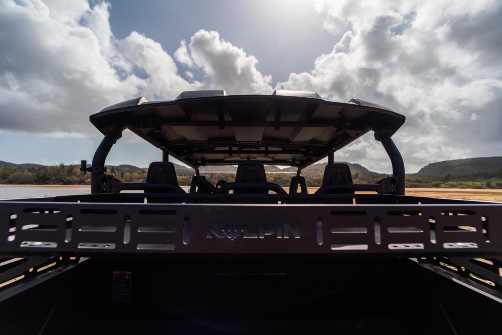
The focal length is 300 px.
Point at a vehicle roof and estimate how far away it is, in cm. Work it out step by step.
Location: (248, 125)
Opposite edges: (90, 120), (399, 125)
Apparent size = √((399 - 90)² + (125 - 120)²) = 309 px
Actual size ≈ 148.3 cm
Distance from the camera = focal length × actual size / apparent size = 300 × 148.3 / 309 = 144.0 cm
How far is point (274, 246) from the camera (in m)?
0.726
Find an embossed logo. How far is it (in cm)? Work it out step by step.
Location: (255, 233)
Opposite edges: (207, 230), (299, 230)
Apparent size = 299 - 207 = 92 px
Actual size ≈ 22.7 cm
Distance from the camera = focal length × actual size / apparent size = 300 × 22.7 / 92 = 74.0 cm
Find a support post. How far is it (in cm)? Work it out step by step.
Location: (393, 159)
Opposite edges: (383, 131), (404, 194)
Apparent size = √((404 - 383)² + (194 - 131)²) = 66 px
Actual size ≈ 30.4 cm
Distance from the camera = focal length × actual size / apparent size = 300 × 30.4 / 66 = 138.2 cm
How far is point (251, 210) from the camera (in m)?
0.732
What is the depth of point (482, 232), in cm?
75.7
